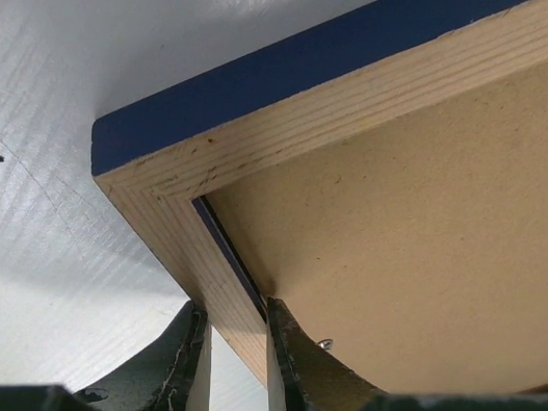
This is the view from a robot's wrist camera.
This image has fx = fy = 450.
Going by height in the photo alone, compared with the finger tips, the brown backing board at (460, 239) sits higher.
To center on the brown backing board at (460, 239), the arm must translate right.
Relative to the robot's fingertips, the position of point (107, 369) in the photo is lower.
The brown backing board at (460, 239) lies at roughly 15 cm from the camera.
